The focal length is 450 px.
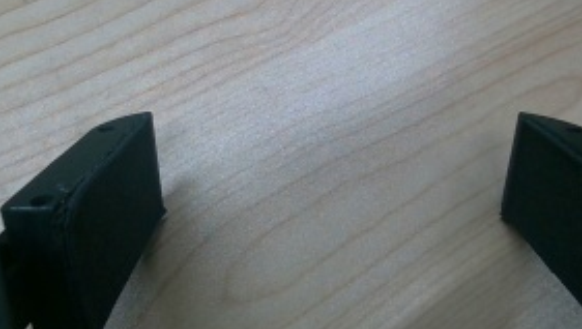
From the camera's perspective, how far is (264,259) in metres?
0.098

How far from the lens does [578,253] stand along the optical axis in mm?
73

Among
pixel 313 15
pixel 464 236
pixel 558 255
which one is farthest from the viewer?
pixel 313 15

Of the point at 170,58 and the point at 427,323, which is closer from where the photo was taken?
the point at 427,323

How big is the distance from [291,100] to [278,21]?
0.025 meters

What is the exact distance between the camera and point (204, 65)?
0.117 meters

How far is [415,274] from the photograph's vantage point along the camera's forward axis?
9.7 centimetres

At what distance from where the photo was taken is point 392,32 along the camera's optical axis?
0.120 metres

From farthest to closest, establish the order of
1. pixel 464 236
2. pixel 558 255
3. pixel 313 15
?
pixel 313 15
pixel 464 236
pixel 558 255

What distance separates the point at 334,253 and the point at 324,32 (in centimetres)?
6.0

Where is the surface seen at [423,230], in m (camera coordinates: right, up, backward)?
(0.029, -0.015, -0.101)

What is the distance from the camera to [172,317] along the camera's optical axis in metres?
0.094

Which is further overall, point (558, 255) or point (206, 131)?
point (206, 131)

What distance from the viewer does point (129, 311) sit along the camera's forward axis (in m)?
0.095

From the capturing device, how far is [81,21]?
4.83 inches

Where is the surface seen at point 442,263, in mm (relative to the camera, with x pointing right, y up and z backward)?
(33, -21, -98)

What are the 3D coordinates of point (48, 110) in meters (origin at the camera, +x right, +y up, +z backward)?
(-0.061, 0.014, -0.112)

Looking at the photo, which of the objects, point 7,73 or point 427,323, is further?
point 7,73

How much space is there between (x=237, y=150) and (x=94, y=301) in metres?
0.049

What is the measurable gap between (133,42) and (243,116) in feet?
0.125

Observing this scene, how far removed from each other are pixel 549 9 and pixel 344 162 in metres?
0.077

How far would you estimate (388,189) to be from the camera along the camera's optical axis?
0.104 metres

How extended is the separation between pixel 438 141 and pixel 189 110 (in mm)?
62
